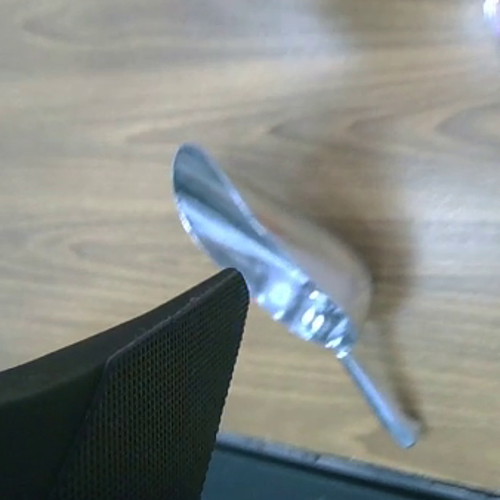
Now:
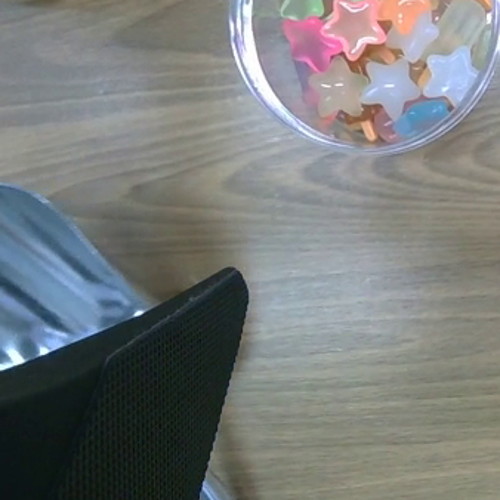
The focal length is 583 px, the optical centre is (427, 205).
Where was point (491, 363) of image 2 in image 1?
out of view
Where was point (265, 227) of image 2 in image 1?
[471, 171]
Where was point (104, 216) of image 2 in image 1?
[326, 146]
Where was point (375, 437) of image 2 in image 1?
out of view
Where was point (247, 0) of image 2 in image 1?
out of view
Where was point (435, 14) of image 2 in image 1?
out of view
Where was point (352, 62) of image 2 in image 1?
out of view
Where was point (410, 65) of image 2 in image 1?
out of view
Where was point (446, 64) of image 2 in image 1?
out of view
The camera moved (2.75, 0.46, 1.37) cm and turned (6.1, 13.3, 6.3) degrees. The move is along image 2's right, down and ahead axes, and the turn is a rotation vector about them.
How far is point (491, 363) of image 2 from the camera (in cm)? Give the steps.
Same point in image 1: out of view, so can't triangulate
Depth: about 24.5 cm
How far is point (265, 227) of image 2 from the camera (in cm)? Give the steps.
Same point in image 1: (471, 171)
Lens distortion: small
Corrected for the turn = (471, 171) rotated by (-6.1, -13.3, -6.3) degrees = (334, 236)
Disparity in x = 334 - 265 = 69 px
Pixels from centre = 334 - 427 = -93 px
Depth = (focal length * move right - pixels from centre * move ahead) / disparity = (583 * 2.75 - (-93) * 1.37) / 69 = (1603.25 - (-127.41)) / 69 = 1730.66 / 69 = 25.1 cm
